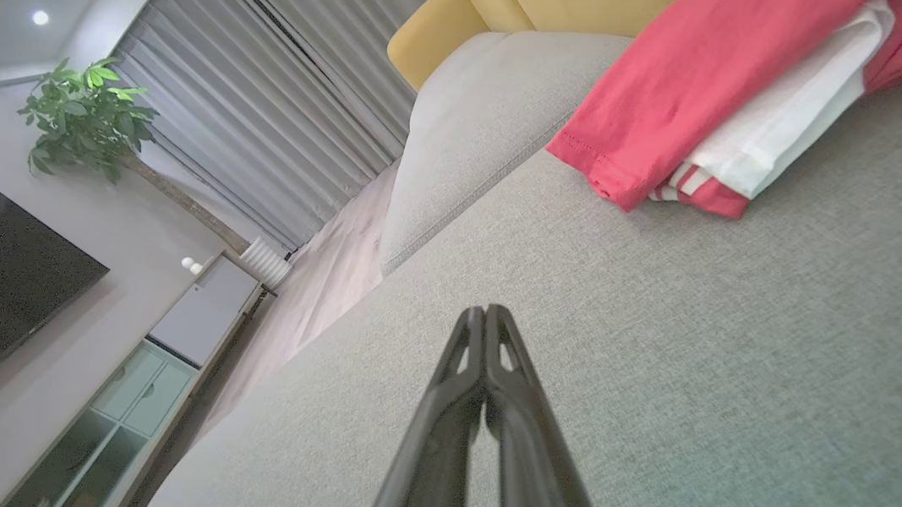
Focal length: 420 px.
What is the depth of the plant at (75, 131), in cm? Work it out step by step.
Real span ≈ 78.8 cm
Endpoints: (37, 169), (123, 85)
Span in the image = √((123 - 37)² + (169 - 85)²) = 120 px
Distance = focal length × real span / span in the image = 420 × 78.8 / 120 = 275.8 cm
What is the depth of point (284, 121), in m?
3.533
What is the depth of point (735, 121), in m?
0.190
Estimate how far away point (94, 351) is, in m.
2.206
